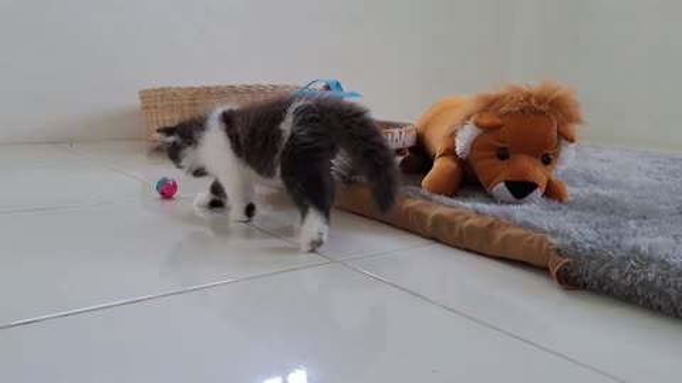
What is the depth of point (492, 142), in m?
1.193
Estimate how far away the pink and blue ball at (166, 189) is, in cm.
128.5
